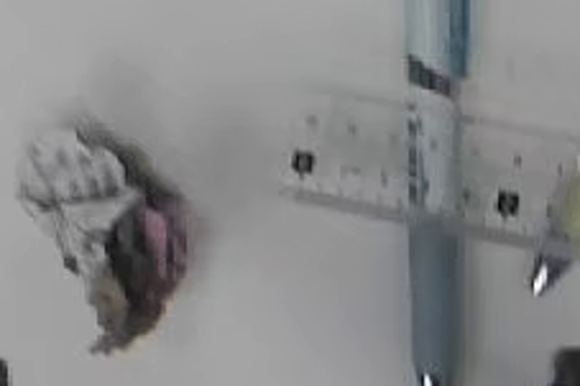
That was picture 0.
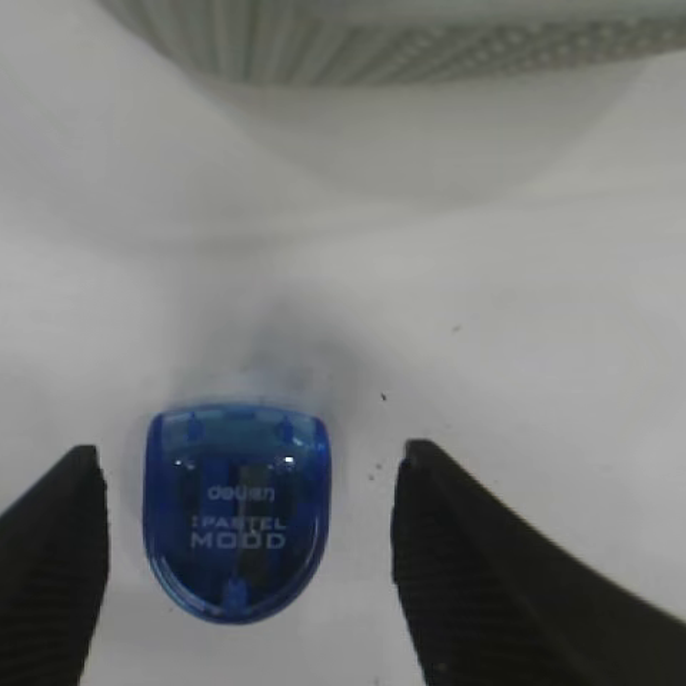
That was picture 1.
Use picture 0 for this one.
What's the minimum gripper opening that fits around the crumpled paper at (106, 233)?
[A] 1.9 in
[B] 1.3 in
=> [B]
